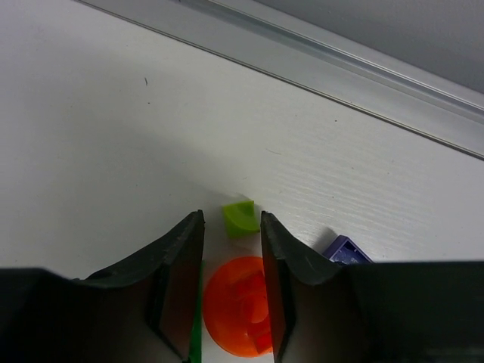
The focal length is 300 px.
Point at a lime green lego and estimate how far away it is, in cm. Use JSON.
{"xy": [240, 218], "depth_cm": 14.9}
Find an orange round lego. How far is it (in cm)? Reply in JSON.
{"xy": [237, 306], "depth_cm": 13.8}
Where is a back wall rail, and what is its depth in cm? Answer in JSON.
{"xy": [340, 68], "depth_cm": 17.7}
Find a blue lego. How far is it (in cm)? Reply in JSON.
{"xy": [345, 247], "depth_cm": 15.3}
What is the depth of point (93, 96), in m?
0.151
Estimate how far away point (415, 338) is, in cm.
2.9
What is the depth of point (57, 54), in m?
0.150
